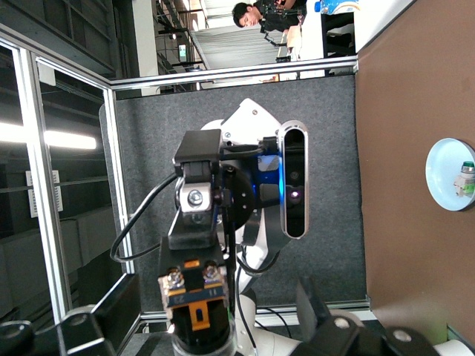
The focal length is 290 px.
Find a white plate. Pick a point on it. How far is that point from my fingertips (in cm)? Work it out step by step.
Where the fingertips would meet: pixel (220, 283), depth: about 16.4 cm
White plate: pixel (447, 155), depth: about 73.1 cm
Forward = object depth - fingertip depth = 73.1 - 16.4 = 56.7 cm
Right of the fingertips: about 54.7 cm
Down from the fingertips: about -12.2 cm
Total distance = sqrt(forward^2 + right^2 + down^2) = sqrt(56.7^2 + 54.7^2 + (-12.2)^2) = 79.7 cm
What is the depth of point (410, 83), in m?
0.897
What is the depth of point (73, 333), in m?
0.101
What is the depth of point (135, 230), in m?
1.503
